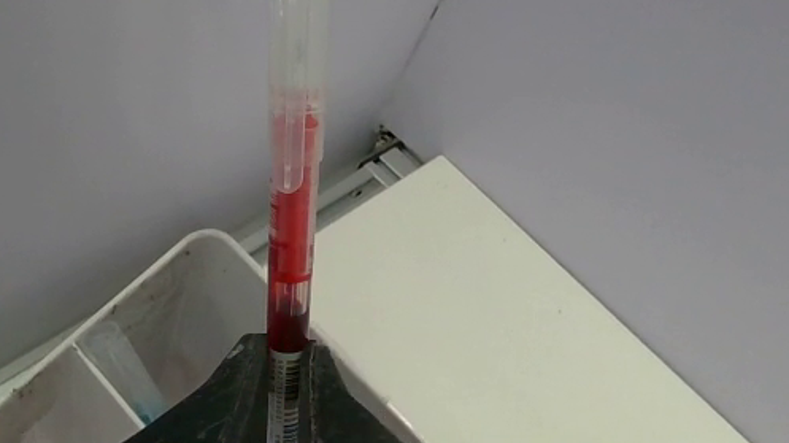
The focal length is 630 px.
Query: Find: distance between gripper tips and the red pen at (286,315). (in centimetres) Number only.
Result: 1.9
